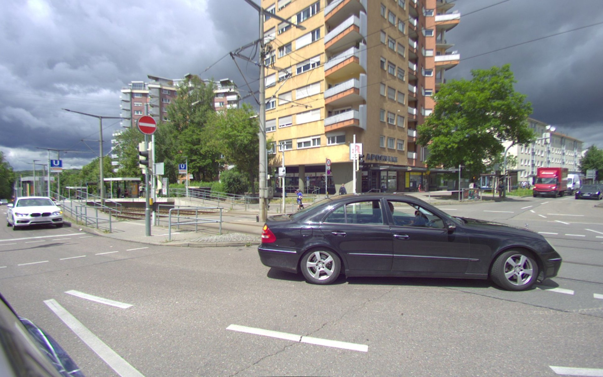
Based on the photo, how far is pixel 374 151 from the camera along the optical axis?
108 ft

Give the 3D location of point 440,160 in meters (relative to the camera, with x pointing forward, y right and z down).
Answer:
(28.48, 13.03, -2.37)

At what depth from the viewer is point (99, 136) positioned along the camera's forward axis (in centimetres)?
3330

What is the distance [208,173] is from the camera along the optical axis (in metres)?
68.5

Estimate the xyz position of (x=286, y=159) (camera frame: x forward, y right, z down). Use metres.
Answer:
(37.23, -1.19, -3.24)

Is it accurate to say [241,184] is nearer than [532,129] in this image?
No

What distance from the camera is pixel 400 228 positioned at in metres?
4.75

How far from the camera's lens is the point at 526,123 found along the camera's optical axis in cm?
2474

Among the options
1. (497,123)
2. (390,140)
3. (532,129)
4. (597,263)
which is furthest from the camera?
(390,140)

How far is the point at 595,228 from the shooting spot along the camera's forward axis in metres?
10.7

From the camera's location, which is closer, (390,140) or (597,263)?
(597,263)

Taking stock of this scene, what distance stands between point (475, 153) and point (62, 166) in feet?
107

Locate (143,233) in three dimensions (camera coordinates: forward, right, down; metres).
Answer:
(10.89, -5.33, 1.55)

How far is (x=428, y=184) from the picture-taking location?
45767 mm

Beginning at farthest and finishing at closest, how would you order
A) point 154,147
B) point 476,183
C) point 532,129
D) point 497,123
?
1. point 154,147
2. point 476,183
3. point 532,129
4. point 497,123

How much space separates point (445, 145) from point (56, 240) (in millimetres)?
25553

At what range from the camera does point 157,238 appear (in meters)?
9.60

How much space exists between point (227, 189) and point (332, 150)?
59.7ft

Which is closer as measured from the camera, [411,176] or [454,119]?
[454,119]

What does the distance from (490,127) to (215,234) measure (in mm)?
22633

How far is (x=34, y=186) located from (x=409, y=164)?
40.9 metres

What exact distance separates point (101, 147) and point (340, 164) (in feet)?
83.8

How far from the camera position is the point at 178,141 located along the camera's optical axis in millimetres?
64418
